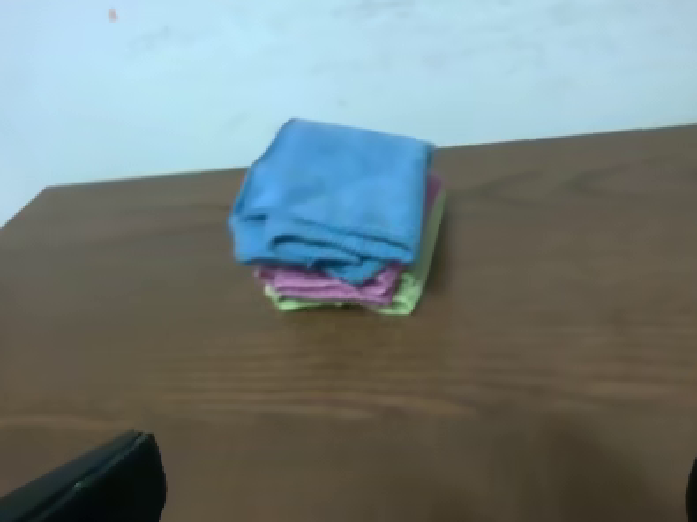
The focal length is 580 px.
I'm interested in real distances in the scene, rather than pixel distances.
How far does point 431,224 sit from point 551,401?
7.16 inches

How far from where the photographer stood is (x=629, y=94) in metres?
0.567

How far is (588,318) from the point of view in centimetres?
37.3

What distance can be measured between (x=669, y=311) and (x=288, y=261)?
0.843ft

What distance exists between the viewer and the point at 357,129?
0.456 meters

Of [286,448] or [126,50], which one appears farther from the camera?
[126,50]

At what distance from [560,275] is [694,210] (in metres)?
0.139

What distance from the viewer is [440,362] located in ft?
1.230

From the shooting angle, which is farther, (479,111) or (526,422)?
(479,111)

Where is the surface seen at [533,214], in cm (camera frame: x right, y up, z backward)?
(16.2, 4.1, -48.3)

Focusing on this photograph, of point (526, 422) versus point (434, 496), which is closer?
point (434, 496)

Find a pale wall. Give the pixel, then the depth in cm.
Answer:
[560, 30], 55.1 cm

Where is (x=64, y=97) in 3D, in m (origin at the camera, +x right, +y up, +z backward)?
(-0.331, 0.192, -0.719)

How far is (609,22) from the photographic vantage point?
0.535 m

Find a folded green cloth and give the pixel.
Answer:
(415,274)

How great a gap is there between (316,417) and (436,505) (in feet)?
0.323

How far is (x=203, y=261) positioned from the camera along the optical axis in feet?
1.759

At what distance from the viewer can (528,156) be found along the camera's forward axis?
0.564 m

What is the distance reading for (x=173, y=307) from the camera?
489mm

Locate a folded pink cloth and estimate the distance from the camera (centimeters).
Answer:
(329,281), 40.4 centimeters
